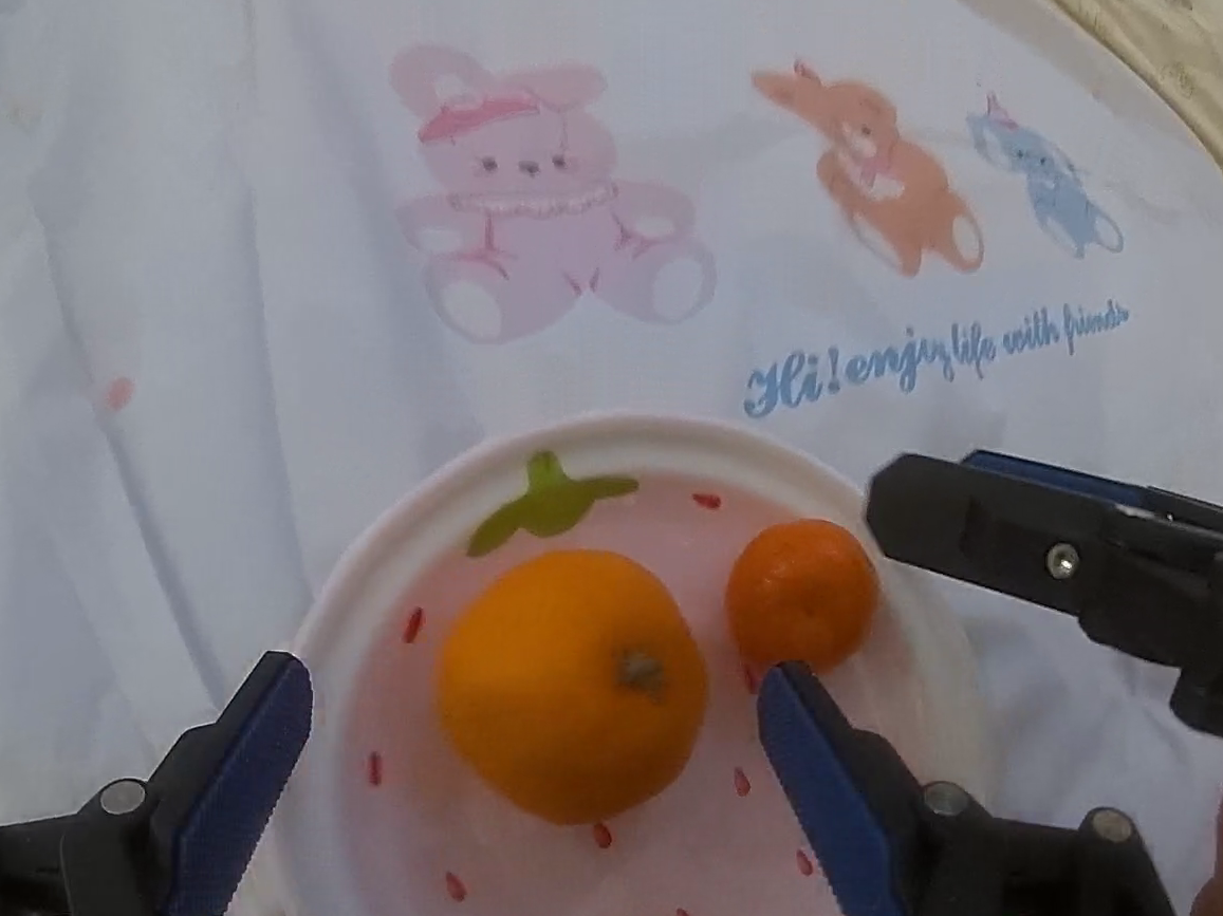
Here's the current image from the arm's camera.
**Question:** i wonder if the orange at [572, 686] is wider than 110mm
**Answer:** No

